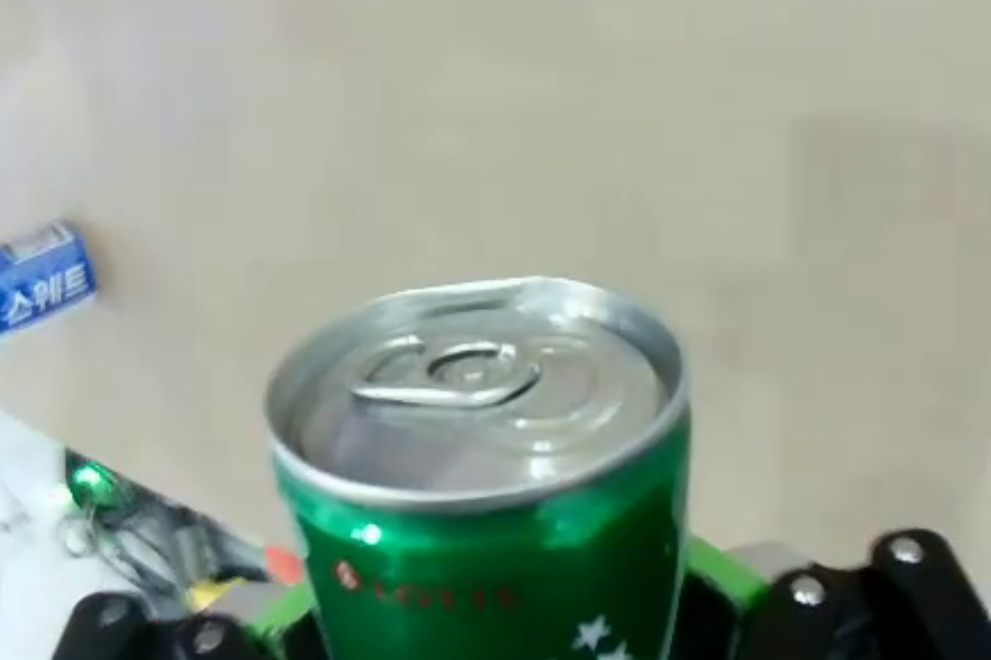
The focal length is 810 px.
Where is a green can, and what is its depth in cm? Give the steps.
Location: (483, 439)
Endpoints: (304, 536), (683, 505)
Size in pixels = sqrt((683 - 304)**2 + (536 - 505)**2) = 380 px
Physical size ~ 4.6 cm
Distance = focal length * physical size / size in pixels = 810 * 4.6 / 380 = 9.8 cm
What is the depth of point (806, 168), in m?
0.183
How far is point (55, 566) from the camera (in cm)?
85.6
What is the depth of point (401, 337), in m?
0.113
